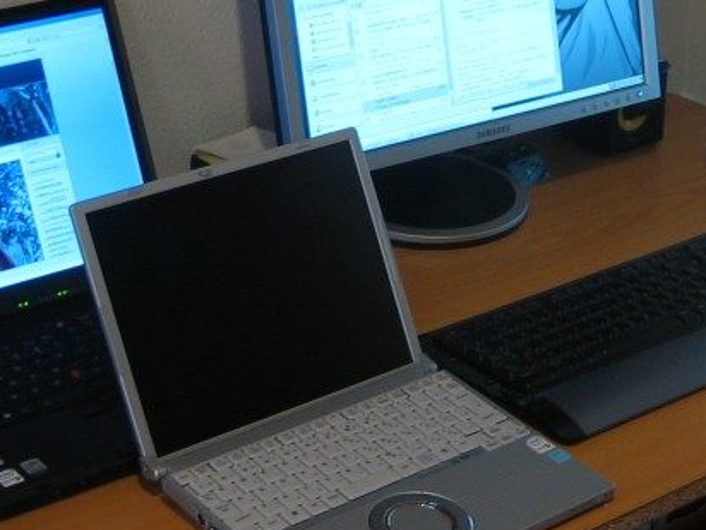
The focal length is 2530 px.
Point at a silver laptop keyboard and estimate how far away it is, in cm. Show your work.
Position in the image: (348, 455)
Edge pixels: (201, 499), (502, 412)
Size in the image = √((502 − 201)² + (499 − 412)²) = 313 px
True size ≈ 22.0 cm
Distance from the camera = focal length × true size / size in the image = 2530 × 22.0 / 313 = 177.8 cm
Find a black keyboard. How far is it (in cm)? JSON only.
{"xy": [667, 325], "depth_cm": 192.9}
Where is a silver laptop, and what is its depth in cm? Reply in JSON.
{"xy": [304, 383], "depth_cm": 181.3}
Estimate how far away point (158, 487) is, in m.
1.764
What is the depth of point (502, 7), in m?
2.085
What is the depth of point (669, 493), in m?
1.747
